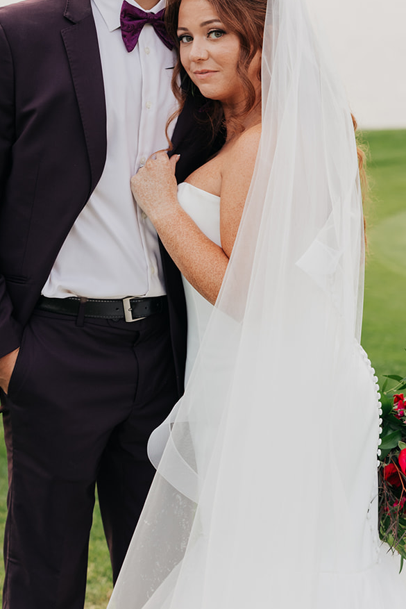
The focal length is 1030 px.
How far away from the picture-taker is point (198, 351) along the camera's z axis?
8.31ft

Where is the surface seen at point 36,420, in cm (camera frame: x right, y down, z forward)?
(-42, 29, 260)

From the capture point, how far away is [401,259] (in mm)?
7181

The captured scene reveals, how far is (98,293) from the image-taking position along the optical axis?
2.57m

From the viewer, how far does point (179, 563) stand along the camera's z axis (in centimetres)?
249

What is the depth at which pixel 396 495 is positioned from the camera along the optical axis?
8.64 feet

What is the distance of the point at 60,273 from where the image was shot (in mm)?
2573

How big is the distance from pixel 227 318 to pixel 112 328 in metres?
0.32

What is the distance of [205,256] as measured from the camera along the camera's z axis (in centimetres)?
247

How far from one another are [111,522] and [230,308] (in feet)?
2.75

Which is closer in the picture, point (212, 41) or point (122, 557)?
point (212, 41)

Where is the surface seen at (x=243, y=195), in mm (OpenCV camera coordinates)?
(97, -260, 2447)

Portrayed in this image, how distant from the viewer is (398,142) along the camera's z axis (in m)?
11.2

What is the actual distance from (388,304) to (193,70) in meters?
4.20

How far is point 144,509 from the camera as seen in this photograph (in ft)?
8.31

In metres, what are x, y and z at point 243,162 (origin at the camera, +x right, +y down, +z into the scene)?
(0.10, -0.34, 2.45)

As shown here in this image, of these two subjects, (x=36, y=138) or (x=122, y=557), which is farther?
(x=122, y=557)

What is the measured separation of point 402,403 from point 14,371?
0.99m

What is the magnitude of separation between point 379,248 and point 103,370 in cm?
517

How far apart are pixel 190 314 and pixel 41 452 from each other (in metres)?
0.52
